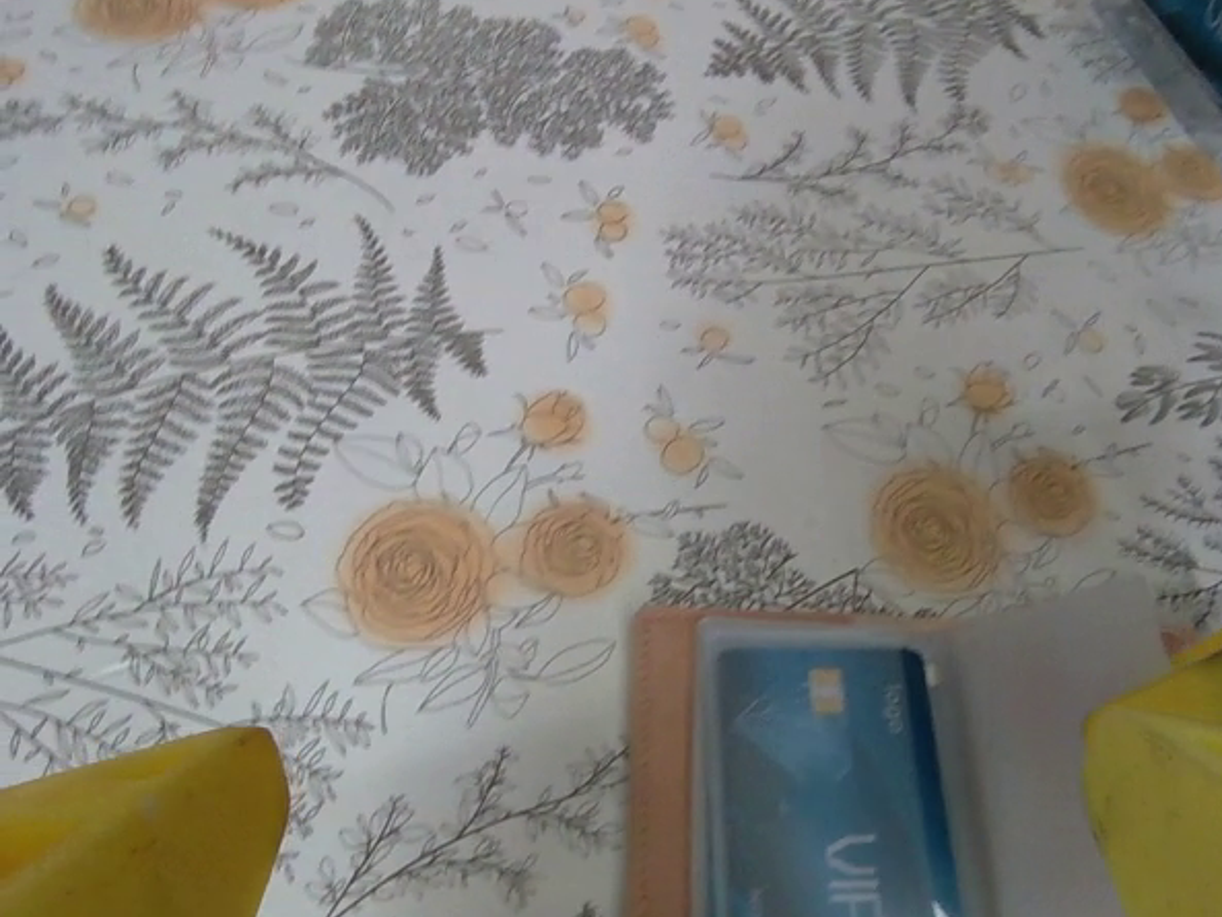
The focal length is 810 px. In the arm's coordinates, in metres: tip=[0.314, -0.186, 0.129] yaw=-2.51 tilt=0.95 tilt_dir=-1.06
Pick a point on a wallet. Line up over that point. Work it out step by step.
Wallet: pixel (656, 796)
Going straight down, the gripper lands at: (608, 826)
Error right in the picture: about 0.012 m
Error up in the picture: about 0.006 m
Picture right, in the arm's axes = (cos(yaw), sin(yaw)) = (cos(-2.51), sin(-2.51)) = (-0.807, -0.590)
Picture up, in the arm's axes = (-sin(yaw), cos(yaw)) = (0.590, -0.807)
Move = error right * picture right + error up * picture up = 0.012 * (-0.807, -0.590) + 0.006 * (0.590, -0.807) = (-0.006, -0.012) m
Target = tip + move = (0.314, -0.186) + (-0.006, -0.012) = (0.308, -0.198) m
Length of the move = sqrt((-0.006)^2 + (-0.012)^2) = 0.013 m
Already lined up (within 0.02 m)? 0.013 < 0.02, so yes
